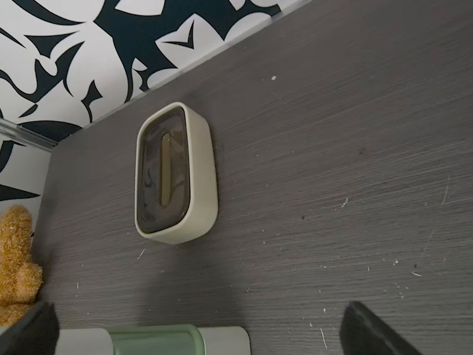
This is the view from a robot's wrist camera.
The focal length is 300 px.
Input: If the camera pans right, will the dark lid at (x=164, y=188) drift toward the middle of the frame?
Output: no
Input: Moving straight at a fixed speed, which of the brown plush bunny at (x=5, y=269) or the dark lid at (x=164, y=188) would take the camera more seconds to touch?
Output: the brown plush bunny
Input: Counting sideways only, which of the dark lid at (x=164, y=188) or the brown plush bunny at (x=5, y=269) sits farther from the left side of the frame?
Output: the dark lid
Input: If they were matching objects, which would take up fewer pixels in this wrist-camera shot, the dark lid at (x=164, y=188) or the brown plush bunny at (x=5, y=269)?
Output: the brown plush bunny
